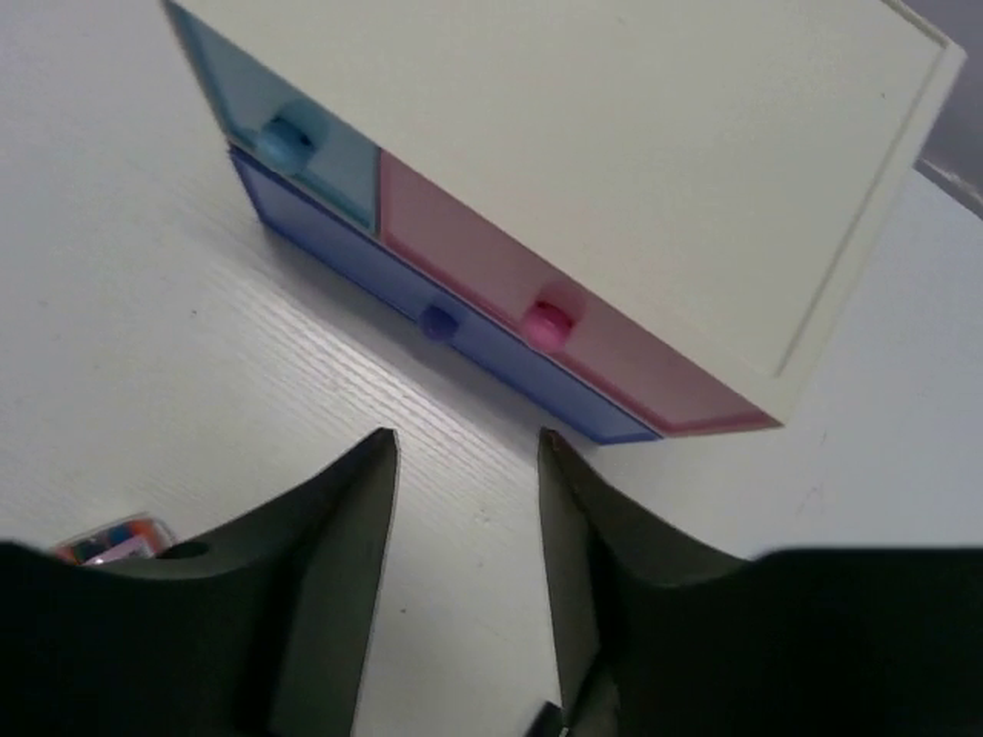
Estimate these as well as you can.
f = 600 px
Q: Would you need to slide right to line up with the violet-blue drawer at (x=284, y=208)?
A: no
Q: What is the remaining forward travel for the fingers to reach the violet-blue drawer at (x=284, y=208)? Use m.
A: about 0.156 metres
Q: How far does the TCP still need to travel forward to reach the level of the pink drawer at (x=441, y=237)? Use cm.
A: about 9.0 centimetres
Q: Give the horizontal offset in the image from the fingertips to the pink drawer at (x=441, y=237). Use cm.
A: left: 1.2 centimetres
